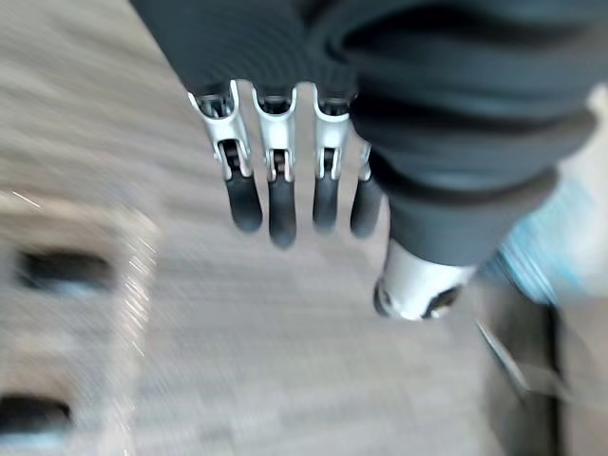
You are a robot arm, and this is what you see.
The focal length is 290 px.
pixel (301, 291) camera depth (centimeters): 66
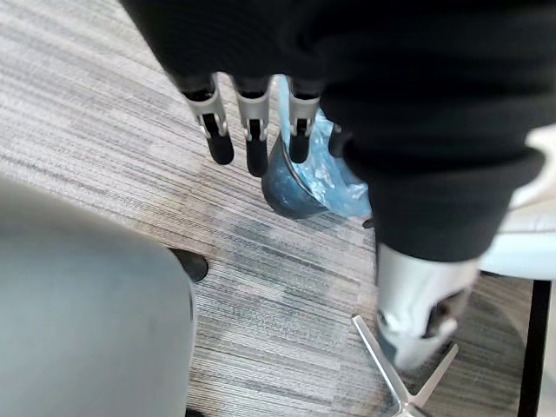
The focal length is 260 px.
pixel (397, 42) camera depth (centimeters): 4
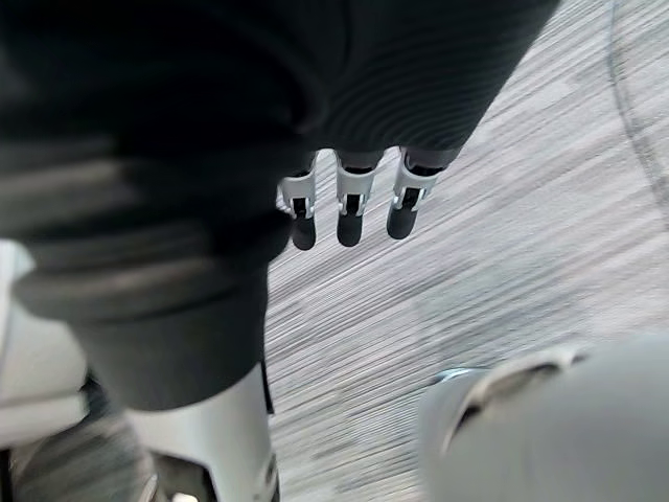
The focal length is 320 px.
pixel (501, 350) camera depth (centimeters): 48
